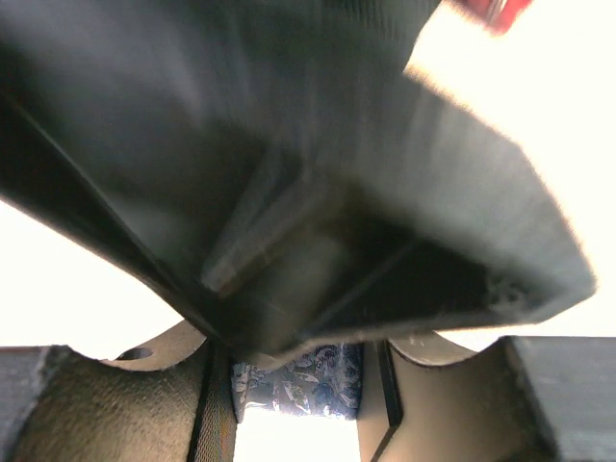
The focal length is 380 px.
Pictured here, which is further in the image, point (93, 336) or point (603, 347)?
point (93, 336)

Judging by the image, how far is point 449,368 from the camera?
0.143 ft

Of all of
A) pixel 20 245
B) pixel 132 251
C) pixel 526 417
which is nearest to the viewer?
pixel 526 417

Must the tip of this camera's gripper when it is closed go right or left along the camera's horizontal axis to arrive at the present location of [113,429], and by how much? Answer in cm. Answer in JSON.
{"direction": "left", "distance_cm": 1.7}

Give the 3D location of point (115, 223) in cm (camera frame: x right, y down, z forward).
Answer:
(-3.0, -0.1, 5.8)

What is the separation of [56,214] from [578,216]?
0.180 m

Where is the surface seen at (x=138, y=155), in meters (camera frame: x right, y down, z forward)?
(-0.022, -0.010, 0.049)

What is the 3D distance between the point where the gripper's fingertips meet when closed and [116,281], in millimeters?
77

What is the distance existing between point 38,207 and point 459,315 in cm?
5.5

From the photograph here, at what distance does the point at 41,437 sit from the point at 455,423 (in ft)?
0.138

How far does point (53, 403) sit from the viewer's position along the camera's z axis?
3.1 cm

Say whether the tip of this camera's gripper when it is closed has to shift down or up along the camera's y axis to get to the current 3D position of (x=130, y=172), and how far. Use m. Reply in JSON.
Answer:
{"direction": "up", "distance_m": 0.026}

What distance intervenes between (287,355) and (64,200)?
50mm

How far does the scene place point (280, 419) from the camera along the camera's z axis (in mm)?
108

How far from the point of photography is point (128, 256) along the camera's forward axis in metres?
0.061

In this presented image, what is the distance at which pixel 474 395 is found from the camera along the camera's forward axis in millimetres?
40

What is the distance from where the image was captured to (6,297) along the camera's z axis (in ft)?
0.513

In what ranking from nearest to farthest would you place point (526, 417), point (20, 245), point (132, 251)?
1. point (526, 417)
2. point (132, 251)
3. point (20, 245)

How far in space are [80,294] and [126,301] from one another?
2.0 centimetres

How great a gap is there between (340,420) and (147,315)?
0.318 ft

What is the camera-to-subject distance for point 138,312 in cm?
16.0

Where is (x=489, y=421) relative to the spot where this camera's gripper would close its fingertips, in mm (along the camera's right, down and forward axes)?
(21, 0, -112)

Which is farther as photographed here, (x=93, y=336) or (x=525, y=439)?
(x=93, y=336)

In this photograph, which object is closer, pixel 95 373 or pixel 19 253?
pixel 95 373

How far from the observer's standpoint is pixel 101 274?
155 mm

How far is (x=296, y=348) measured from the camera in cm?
7.5

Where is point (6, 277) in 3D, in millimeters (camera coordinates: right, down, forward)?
(-125, 18, 155)
